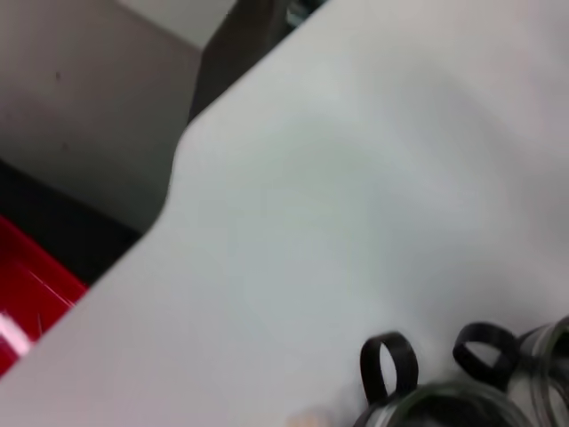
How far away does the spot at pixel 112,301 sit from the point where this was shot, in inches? 8.8 in
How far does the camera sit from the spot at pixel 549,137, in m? 0.333 m
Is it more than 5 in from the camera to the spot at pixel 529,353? yes
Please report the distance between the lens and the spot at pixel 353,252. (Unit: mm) 263 mm
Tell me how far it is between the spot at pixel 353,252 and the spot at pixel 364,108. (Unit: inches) 3.5 in
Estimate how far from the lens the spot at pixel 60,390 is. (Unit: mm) 204 mm
